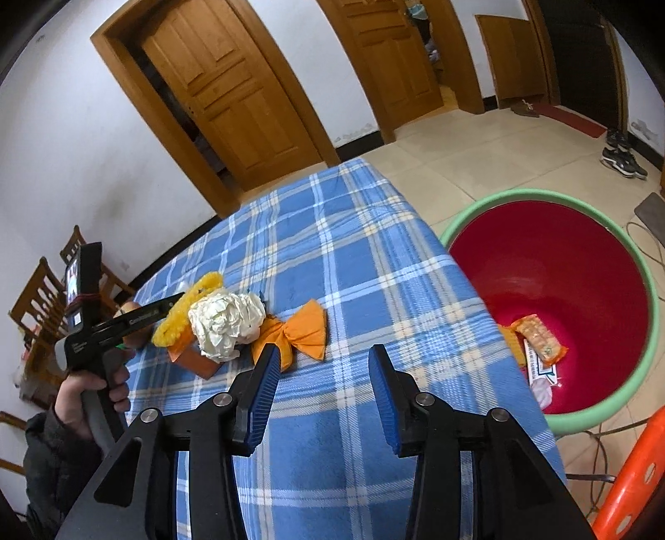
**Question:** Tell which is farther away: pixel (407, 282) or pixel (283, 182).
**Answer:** pixel (283, 182)

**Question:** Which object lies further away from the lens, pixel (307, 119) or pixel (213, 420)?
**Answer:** pixel (307, 119)

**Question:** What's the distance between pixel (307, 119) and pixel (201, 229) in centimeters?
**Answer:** ~116 cm

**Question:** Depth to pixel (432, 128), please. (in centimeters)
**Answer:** ~155 cm

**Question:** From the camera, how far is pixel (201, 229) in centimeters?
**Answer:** ~184 cm

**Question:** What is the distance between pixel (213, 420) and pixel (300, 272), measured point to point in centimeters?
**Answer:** ~20 cm

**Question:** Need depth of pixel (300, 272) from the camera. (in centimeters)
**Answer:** ~25 cm

